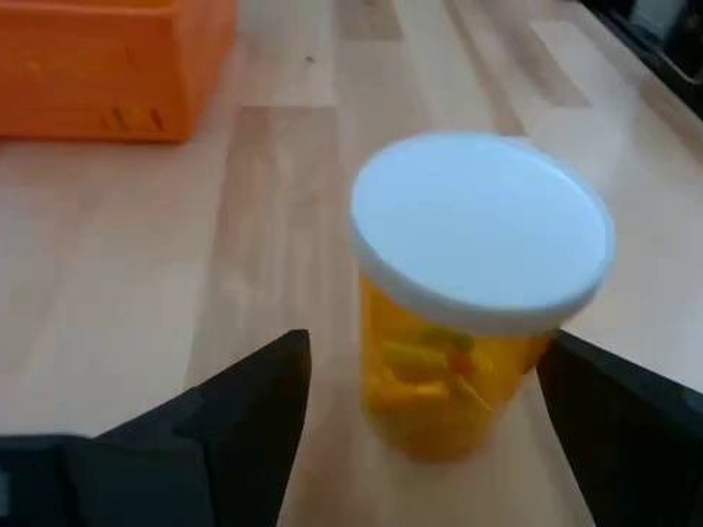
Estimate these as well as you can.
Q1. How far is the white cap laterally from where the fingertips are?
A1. Right 0.2 inches

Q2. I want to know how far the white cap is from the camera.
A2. 2.9 inches

